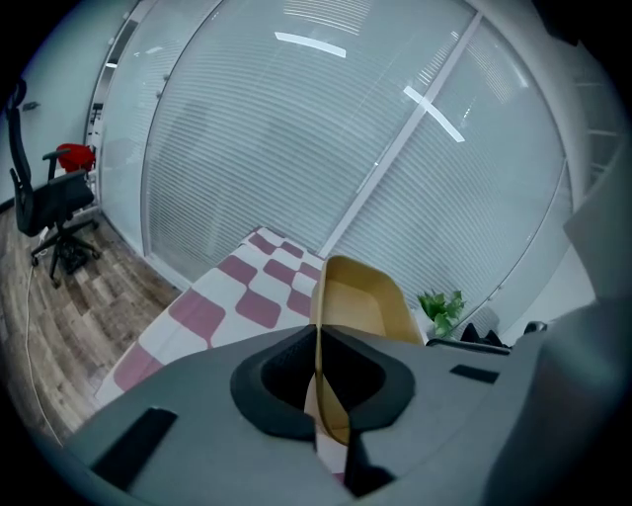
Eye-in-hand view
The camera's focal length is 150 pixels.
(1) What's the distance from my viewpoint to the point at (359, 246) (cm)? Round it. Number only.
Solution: 58
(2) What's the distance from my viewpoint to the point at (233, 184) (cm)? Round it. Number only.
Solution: 50
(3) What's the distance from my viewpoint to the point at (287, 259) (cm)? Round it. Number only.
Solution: 45
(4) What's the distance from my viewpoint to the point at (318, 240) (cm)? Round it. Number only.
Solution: 58
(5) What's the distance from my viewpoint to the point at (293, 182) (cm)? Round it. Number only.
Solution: 48
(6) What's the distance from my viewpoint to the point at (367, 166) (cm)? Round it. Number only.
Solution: 44
